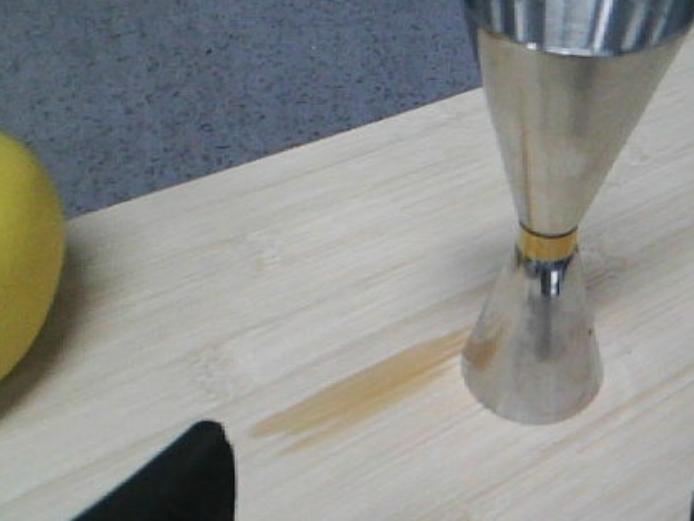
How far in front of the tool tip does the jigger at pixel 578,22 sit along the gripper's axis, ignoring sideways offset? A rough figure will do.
9 centimetres.
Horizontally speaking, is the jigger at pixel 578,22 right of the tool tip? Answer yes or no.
Yes.
